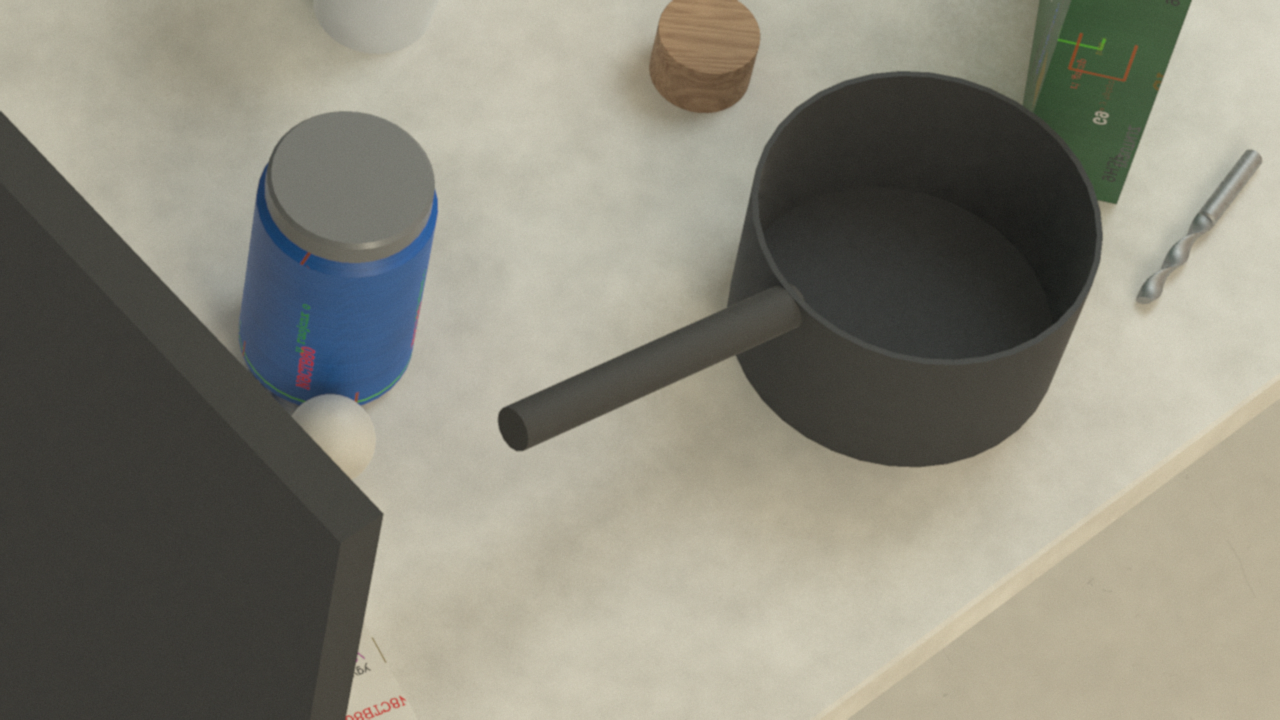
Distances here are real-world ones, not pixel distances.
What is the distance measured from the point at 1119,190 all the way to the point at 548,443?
33.0 centimetres

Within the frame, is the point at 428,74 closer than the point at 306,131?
No

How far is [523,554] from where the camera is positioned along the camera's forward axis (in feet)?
8.333

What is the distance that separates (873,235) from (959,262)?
0.045 metres

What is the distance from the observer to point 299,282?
8.137 ft

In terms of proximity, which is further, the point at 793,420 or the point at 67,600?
the point at 793,420

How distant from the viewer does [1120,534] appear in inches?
146.25

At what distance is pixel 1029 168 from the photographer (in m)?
2.627

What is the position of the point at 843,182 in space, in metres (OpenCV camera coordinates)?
(0.101, -0.088, 2.670)

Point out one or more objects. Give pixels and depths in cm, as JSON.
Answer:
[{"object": "jar", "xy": [338, 258], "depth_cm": 246.1}, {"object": "pot", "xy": [884, 278], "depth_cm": 265.0}]

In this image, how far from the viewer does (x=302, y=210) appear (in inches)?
96.87

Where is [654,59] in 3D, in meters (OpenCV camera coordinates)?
(0.007, -0.150, 2.691)

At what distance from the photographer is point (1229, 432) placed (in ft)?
8.735

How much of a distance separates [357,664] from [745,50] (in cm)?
40.2

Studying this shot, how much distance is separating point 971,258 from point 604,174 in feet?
0.612

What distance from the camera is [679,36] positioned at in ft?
8.783

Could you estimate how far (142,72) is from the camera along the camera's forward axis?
2662 millimetres

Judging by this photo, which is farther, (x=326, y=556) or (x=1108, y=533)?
(x=1108, y=533)
